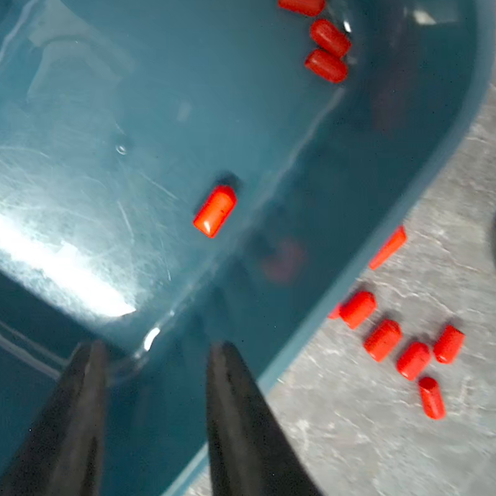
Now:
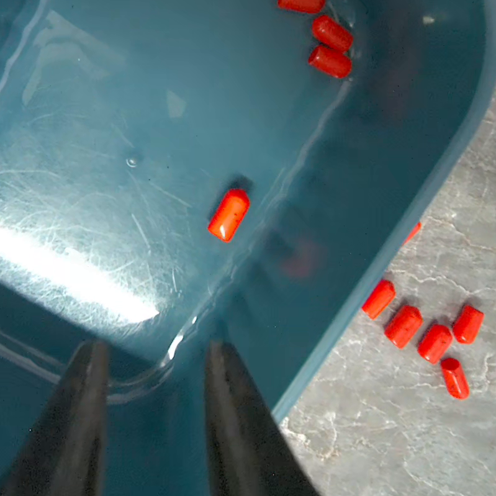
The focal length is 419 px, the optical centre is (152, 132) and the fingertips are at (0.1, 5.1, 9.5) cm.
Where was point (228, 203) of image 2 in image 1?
[215, 199]
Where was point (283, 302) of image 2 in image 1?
[260, 302]
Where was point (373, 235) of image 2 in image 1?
[351, 240]
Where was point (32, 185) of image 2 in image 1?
[21, 163]
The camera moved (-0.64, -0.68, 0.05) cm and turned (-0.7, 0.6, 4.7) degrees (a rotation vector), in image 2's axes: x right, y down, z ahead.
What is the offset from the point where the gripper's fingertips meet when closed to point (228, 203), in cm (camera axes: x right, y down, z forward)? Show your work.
In image 1: (215, 199)
Lens distortion: small
Without the rotation = (215, 199) rotated by (0.7, -0.6, -4.7) degrees = (215, 188)
Disparity in y = 188 - 203 = -15 px
Pixels from centre = 188 - 132 = 56 px
Depth = (focal length * move down - pixels from centre * move ahead) / disparity = (419 * (-0.68) - 56 * 0.05) / (-15) = (-284.92 - 2.8) / (-15) = -287.72 / (-15) = 19.2 cm
Right of the camera: about 3.5 cm
Down from the camera: about 3.0 cm
Offset = (right, down, depth) - fingertips = (3.5, 3.0, 19.2) - (0.1, 5.1, 9.5) = (3.4, -2.1, 9.7) cm
Between the fingers? no
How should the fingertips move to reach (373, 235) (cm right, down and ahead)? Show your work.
In image 1: (351, 240)
Lens distortion: small
Without the rotation = (351, 240) rotated by (0.7, -0.6, -4.7) degrees = (353, 218)
Disparity in x = 353 - 373 = -20 px
Pixels from centre = 353 - 152 = 201 px
Depth = (focal length * move right - pixels from centre * move ahead) / disparity = (419 * (-0.64) - 201 * 0.05) / (-20) = (-268.16 - 10.05) / (-20) = -278.21 / (-20) = 13.9 cm
Right of the camera: about 7.3 cm
Down from the camera: about 3.2 cm
Offset = (right, down, depth) - fingertips = (7.3, 3.2, 13.9) - (0.1, 5.1, 9.5) = (7.2, -1.9, 4.4) cm
Between the fingers? no
